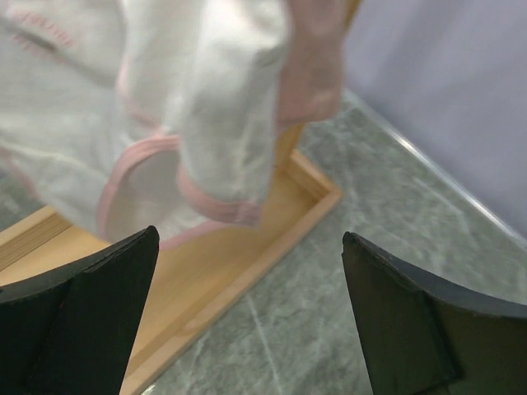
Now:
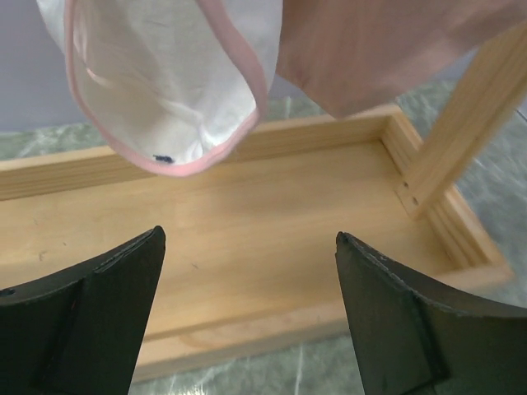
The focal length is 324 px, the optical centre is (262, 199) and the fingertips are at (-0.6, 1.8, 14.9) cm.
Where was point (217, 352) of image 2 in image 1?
[201, 329]
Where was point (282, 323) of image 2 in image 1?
[234, 288]
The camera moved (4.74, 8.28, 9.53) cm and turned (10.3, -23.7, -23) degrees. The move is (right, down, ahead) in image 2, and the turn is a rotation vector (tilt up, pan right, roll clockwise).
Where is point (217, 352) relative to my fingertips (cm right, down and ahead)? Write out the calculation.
Match in image 1: (201, 329)
Lens distortion: small
Without the rotation = (201, 329) rotated by (-10.3, 23.7, 23) degrees = (272, 387)
Parallax in x = 272 - 217 = 55 px
Pixels from centre = 272 - 262 = 10 px
Depth = (focal length · move right - pixels from centre · move ahead) / parallax = (324 · 4.74 - 10 · 9.53) / 55 = (1535.76 - 95.3) / 55 = 1440.46 / 55 = 26.2 cm
Right of the camera = (x - centre x) · depth / focal length = (217 - 262) · 26.2 / 324 = -3.6 cm
Down from the camera = (y - centre y) · depth / focal length = (352 - 199) · 26.2 / 324 = 12.4 cm
From the fingertips = (right, down, depth) - fingertips = (-3.6, 12.4, 26.2) - (-0.6, 1.8, 14.9) = (-3.0, 10.6, 11.3) cm
Would closing now pinch that exact spot? no
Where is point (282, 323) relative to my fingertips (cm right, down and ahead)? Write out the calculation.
Match in image 1: (234, 288)
Lens distortion: small
Without the rotation = (234, 288) rotated by (-10.3, 23.7, 23) degrees = (322, 365)
Parallax in y = 365 - 323 = 42 px
Pixels from centre = 365 - 199 = 166 px
Depth = (focal length · move down - pixels from centre · move ahead) / parallax = (324 · 8.28 - 166 · 9.53) / 42 = (2682.72 - 1581.98) / 42 = 1100.74 / 42 = 26.2 cm
Right of the camera = (x - centre x) · depth / focal length = (282 - 262) · 26.2 / 324 = 1.6 cm
Down from the camera = (y - centre y) · depth / focal length = (323 - 199) · 26.2 / 324 = 10.0 cm
From the fingertips = (right, down, depth) - fingertips = (1.6, 10.0, 26.2) - (-0.6, 1.8, 14.9) = (2.2, 8.2, 11.3) cm
Would closing now pinch that exact spot? no
